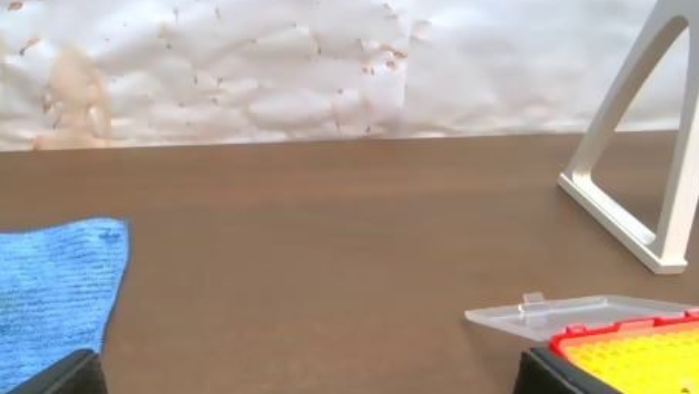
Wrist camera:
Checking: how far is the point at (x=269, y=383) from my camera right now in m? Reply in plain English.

The camera is separated from the point at (x=269, y=383) by 0.305 m.

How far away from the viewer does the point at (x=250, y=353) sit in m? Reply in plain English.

From the look of it, the point at (x=250, y=353) is 0.324 m from the camera.

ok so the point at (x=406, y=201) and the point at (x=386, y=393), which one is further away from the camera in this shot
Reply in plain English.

Of the point at (x=406, y=201) and the point at (x=386, y=393), the more distant from the viewpoint is the point at (x=406, y=201).

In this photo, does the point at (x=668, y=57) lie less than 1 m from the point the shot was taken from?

Yes.

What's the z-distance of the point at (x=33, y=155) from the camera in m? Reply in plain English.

Measured from the camera, the point at (x=33, y=155) is 0.531 m away.

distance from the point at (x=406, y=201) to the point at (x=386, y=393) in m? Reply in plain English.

The point at (x=406, y=201) and the point at (x=386, y=393) sit about 0.245 m from each other.

